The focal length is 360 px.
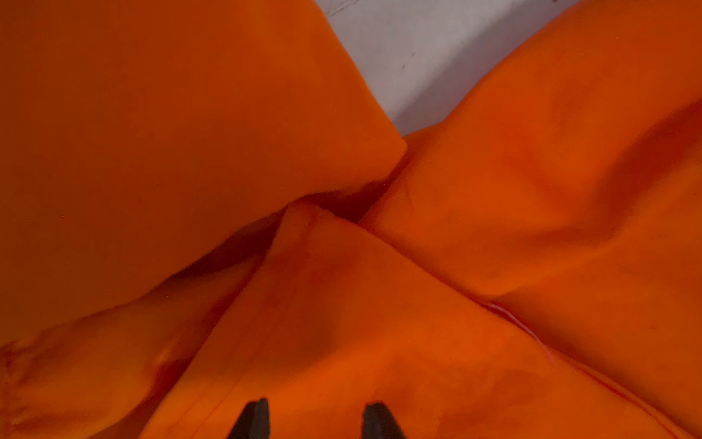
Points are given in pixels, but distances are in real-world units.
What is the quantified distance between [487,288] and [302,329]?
64 millimetres

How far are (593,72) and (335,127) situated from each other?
0.270ft

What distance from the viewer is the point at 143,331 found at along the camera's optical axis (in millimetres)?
118

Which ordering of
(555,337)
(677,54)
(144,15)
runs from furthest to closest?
1. (555,337)
2. (677,54)
3. (144,15)

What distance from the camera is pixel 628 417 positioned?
132 mm

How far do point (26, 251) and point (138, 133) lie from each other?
3.4cm

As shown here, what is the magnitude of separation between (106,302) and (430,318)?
0.308 feet

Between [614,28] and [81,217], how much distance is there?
0.497 ft

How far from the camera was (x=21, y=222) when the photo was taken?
0.235 feet

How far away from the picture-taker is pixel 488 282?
12.8cm

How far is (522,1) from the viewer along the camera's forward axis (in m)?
0.128

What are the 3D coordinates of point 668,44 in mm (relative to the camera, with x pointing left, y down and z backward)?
(-93, -49, -116)

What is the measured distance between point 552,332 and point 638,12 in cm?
10.0

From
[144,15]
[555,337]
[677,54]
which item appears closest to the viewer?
[144,15]

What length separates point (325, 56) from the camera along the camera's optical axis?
101 mm

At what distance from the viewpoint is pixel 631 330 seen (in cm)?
14.1

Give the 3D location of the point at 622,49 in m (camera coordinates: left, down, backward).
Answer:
(-0.080, -0.047, -0.115)

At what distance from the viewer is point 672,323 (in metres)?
0.140

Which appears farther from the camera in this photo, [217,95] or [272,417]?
[272,417]

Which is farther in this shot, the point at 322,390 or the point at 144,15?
the point at 322,390

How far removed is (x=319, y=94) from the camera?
0.324 feet

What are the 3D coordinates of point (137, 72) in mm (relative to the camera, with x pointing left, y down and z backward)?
(48, -31, -78)

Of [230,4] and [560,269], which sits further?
[560,269]
